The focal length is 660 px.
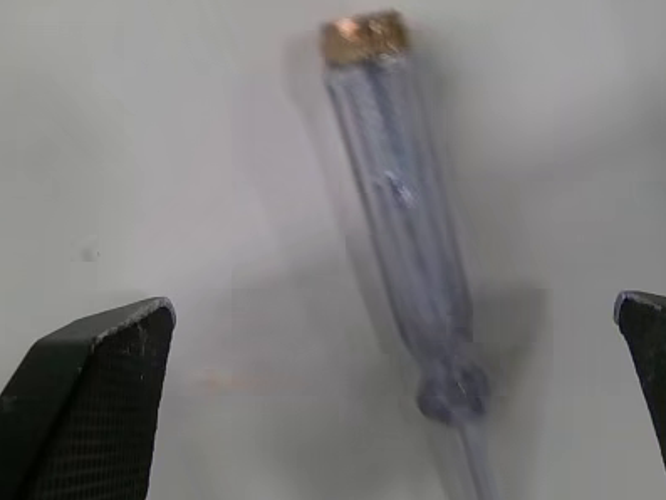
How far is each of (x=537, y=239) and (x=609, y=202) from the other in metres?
0.013

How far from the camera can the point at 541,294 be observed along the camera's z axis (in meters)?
0.110

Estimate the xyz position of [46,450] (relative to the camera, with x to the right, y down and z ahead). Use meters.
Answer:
(-0.027, 0.019, 0.061)

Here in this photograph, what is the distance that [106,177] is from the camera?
0.340 ft

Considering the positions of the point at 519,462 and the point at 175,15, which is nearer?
the point at 175,15

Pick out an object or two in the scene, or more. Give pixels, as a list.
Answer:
- clear screwdriver [406, 262]

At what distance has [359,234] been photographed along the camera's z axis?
0.107m

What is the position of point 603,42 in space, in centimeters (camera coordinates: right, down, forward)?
(4.1, -3.1, 10.0)

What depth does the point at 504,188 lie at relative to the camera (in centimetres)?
10.5

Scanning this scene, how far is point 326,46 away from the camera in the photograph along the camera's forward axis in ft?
0.324

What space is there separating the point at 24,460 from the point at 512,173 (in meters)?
0.079

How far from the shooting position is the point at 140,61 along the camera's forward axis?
0.326 ft

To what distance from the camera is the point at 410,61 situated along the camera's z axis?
0.099m

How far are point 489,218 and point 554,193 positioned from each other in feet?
0.037

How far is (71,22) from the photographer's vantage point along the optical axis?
98 mm

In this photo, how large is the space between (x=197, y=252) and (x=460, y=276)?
0.143 feet

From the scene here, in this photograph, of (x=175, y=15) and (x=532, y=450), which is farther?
(x=532, y=450)
